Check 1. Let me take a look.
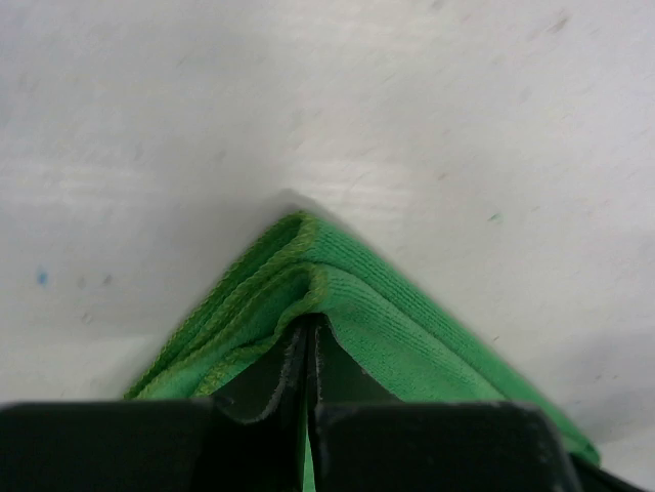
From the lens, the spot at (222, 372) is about 14.8 cm away.
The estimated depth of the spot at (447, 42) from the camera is 11.8 cm.
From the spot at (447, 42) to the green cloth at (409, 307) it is 9.6 cm.
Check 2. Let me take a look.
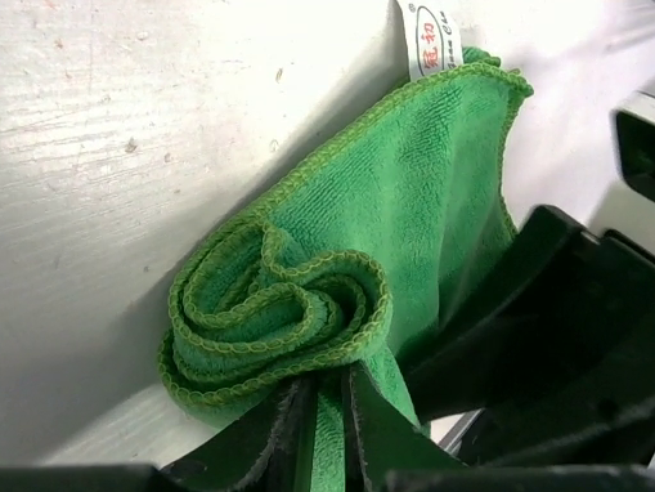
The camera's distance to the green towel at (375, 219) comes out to 16.7 cm.
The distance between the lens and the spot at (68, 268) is 11.0 cm.
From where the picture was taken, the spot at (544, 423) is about 15.9 cm away.
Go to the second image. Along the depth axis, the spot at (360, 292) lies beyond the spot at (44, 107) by 4.1 cm.
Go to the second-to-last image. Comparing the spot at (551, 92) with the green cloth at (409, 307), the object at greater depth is the green cloth at (409, 307).
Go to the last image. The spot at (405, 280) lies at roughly 18.9 cm from the camera.
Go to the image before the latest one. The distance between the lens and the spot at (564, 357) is 21.9 cm.
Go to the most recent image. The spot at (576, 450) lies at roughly 15.5 cm from the camera.
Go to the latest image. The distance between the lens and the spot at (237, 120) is 12.9 cm.
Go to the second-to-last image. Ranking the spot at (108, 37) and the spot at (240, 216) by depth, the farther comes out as the spot at (240, 216).
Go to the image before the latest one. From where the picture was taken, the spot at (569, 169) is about 15.4 cm away.
